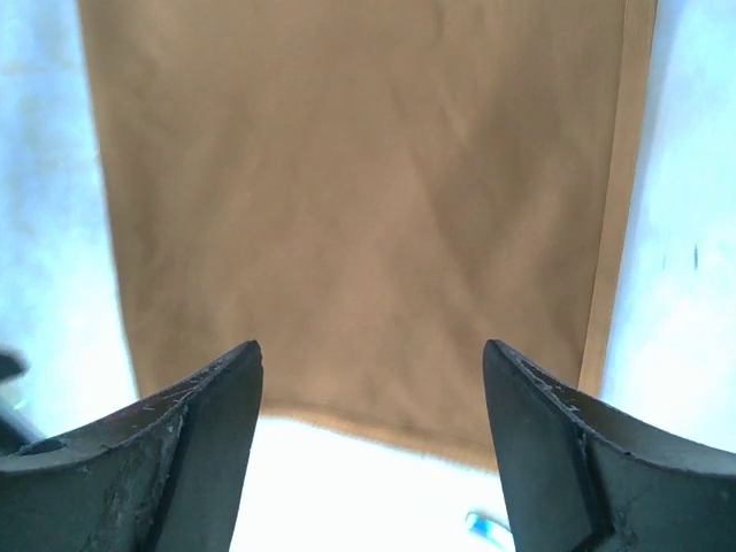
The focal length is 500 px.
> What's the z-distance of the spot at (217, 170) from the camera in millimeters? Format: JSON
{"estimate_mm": 249}
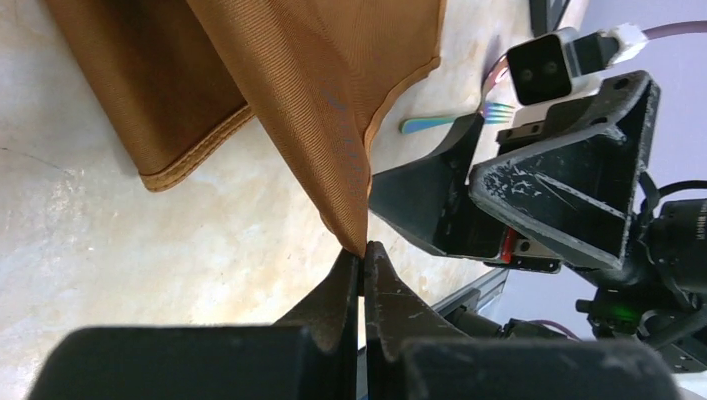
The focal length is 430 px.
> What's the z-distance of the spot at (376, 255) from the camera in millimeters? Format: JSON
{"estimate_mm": 127}
